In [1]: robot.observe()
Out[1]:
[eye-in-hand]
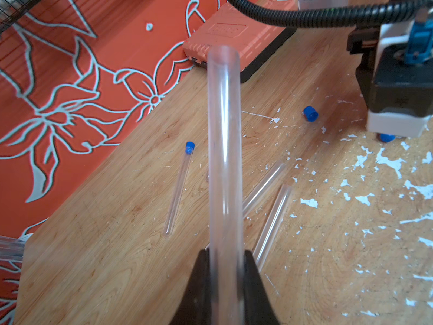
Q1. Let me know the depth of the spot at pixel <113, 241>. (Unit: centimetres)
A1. 34.6 cm

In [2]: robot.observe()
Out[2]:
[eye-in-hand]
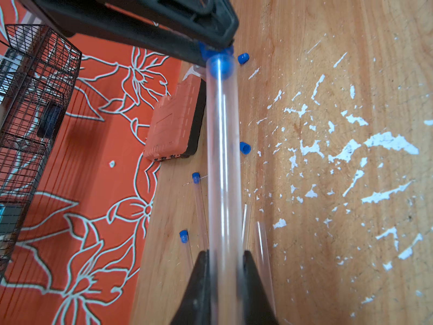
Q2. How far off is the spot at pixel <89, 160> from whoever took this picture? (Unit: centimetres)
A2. 55.1 cm

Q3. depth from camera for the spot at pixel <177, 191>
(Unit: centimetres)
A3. 47.5 cm

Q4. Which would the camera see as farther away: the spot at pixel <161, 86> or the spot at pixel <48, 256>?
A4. the spot at pixel <161, 86>

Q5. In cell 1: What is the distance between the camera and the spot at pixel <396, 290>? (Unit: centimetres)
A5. 14.3 cm

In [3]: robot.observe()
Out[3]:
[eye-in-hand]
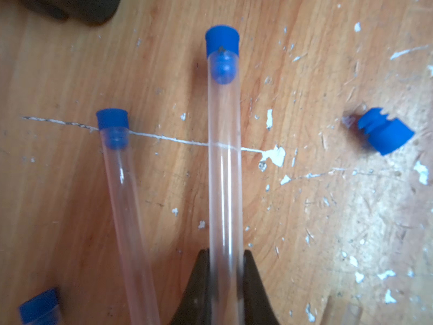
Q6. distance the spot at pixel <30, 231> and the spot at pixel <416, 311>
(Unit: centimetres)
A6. 23.6 cm

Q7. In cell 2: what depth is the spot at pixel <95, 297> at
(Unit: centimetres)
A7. 52.3 cm

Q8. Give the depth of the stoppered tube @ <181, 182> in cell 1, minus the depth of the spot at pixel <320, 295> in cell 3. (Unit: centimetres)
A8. 23.6 cm

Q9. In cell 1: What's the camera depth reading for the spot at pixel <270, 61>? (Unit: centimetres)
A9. 38.2 cm

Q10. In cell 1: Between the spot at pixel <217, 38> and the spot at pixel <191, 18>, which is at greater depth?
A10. the spot at pixel <191, 18>

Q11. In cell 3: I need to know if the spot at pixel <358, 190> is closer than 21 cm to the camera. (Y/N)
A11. Y

